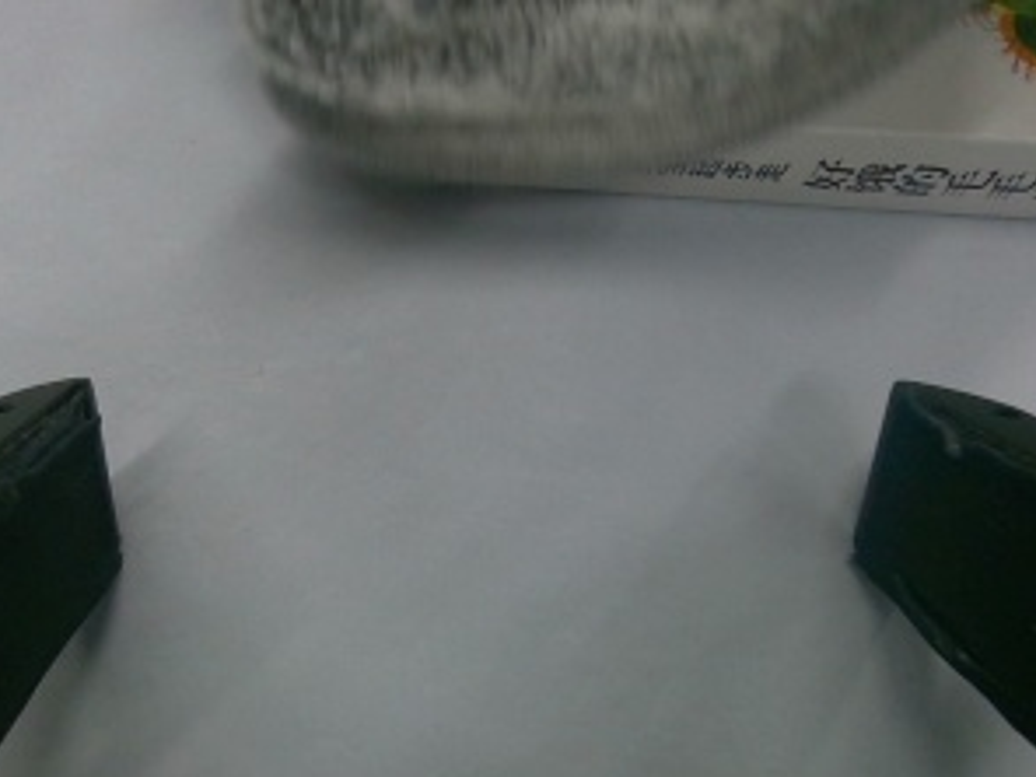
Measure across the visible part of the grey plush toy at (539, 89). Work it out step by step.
Physical span ≈ 7.5 cm
Opposite edges: (271, 89), (848, 89)
Span in pixels = 848 − 271 = 577 px
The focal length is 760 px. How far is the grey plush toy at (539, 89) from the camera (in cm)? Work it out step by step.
Distance from the camera = focal length × physical span ÷ span in pixels = 760 × 7.5 ÷ 577 = 9.9 cm
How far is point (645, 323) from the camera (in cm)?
11.0
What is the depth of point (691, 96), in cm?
9.9
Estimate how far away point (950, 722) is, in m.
0.090
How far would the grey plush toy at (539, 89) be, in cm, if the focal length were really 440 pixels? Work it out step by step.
Distance from the camera = focal length × physical span ÷ span in pixels = 440 × 7.5 ÷ 577 = 5.7 cm
